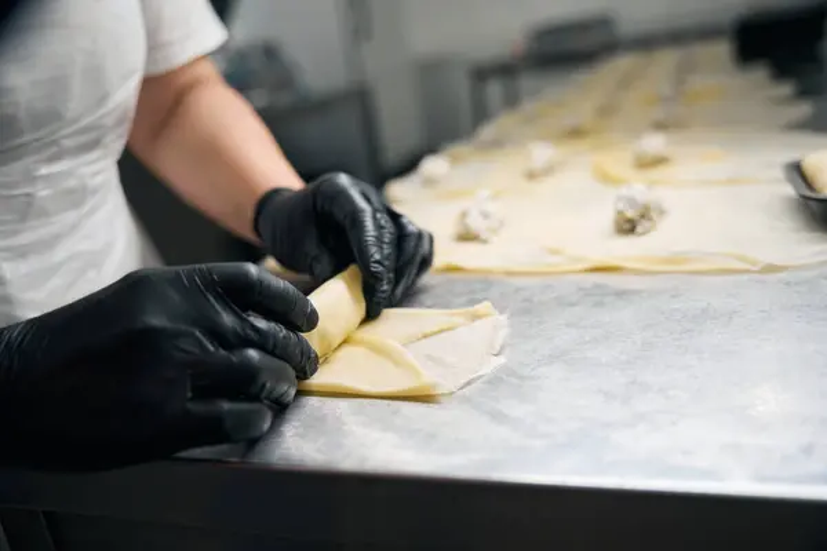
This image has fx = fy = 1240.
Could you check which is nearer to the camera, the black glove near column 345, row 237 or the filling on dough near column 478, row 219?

The black glove.

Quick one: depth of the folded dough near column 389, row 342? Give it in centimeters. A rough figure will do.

76 centimetres.

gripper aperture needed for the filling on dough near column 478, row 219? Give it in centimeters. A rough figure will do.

4 centimetres.

